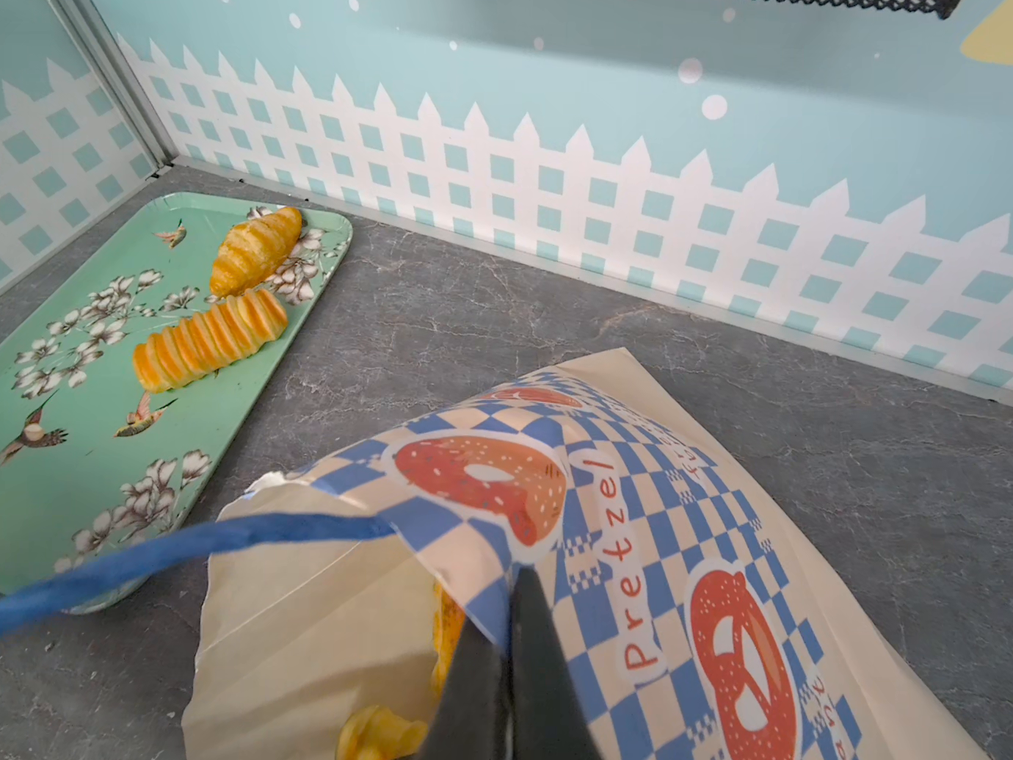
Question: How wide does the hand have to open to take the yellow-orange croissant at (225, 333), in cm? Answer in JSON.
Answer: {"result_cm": 6}

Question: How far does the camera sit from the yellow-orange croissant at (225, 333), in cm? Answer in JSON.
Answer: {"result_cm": 50}

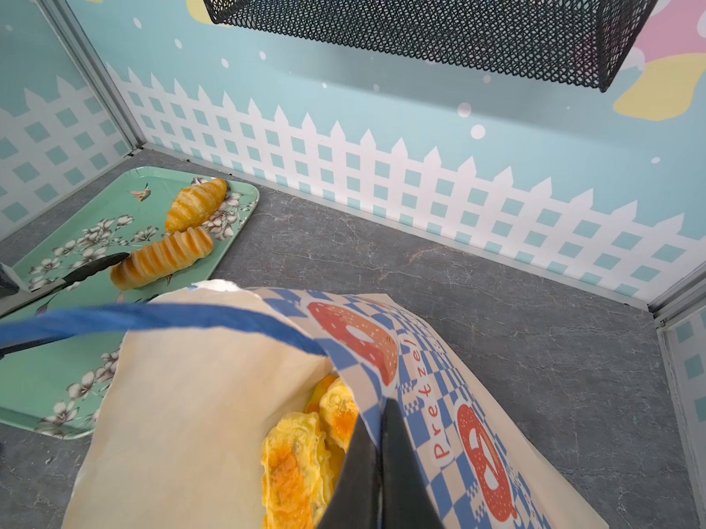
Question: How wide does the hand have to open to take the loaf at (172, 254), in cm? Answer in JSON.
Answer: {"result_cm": 6}

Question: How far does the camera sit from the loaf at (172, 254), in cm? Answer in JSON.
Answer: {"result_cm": 48}

